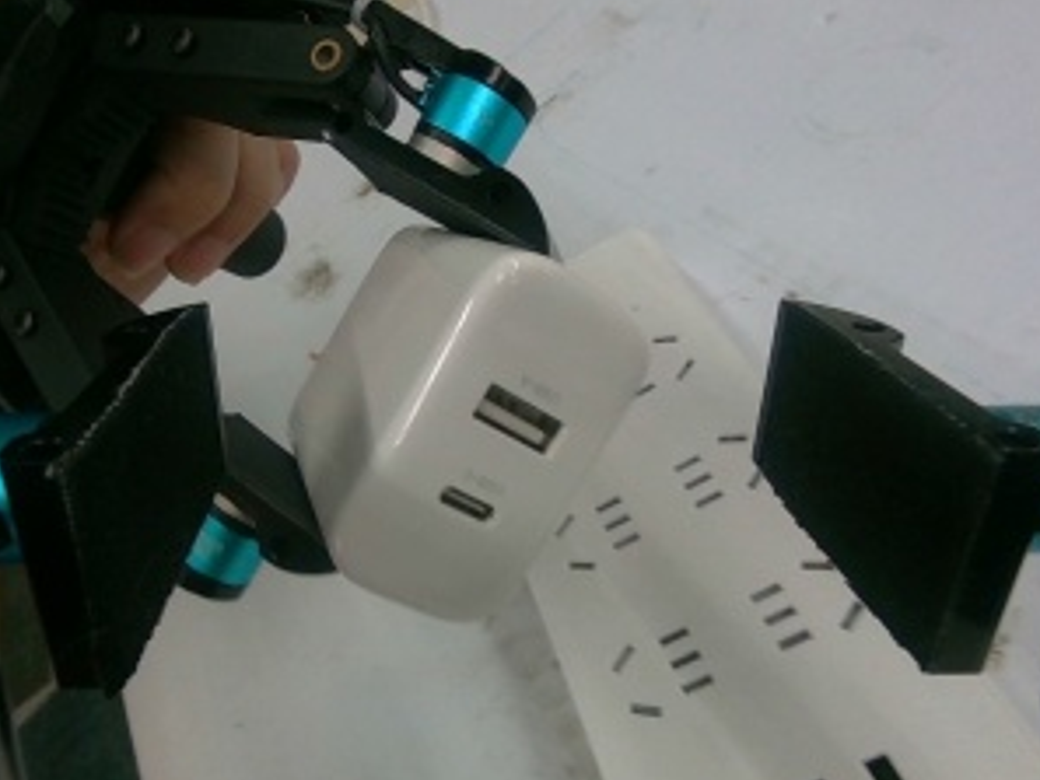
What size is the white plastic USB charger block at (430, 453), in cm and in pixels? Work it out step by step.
True span ≈ 4.8 cm
Endpoints: (354, 582), (546, 260)
Apparent span = √((546 − 354)² + (582 − 260)²) = 375 px
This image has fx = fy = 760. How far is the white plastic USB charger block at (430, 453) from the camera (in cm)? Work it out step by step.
Distance from the camera = focal length × true span / apparent span = 760 × 4.8 / 375 = 9.7 cm
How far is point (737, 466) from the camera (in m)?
0.208
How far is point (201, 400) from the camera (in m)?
0.098
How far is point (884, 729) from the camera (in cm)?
16.2
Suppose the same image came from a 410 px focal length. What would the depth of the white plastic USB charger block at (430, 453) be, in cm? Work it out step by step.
Distance from the camera = focal length × true span / apparent span = 410 × 4.8 / 375 = 5.2 cm
